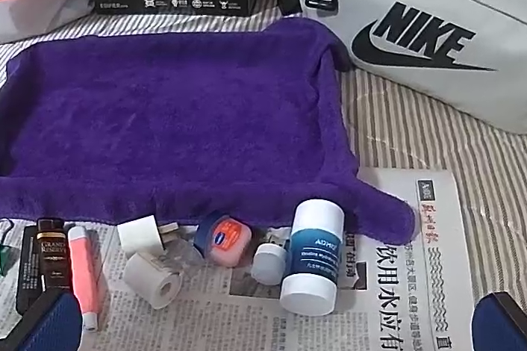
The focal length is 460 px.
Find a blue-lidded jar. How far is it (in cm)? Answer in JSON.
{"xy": [222, 240], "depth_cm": 31.8}
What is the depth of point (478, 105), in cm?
41.9
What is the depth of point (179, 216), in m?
0.340
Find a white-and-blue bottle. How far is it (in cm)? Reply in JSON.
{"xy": [313, 258], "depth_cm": 29.2}
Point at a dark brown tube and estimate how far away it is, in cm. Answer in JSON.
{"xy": [50, 254], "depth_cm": 30.7}
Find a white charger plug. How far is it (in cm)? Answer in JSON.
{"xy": [143, 234], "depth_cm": 31.0}
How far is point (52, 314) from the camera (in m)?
0.092
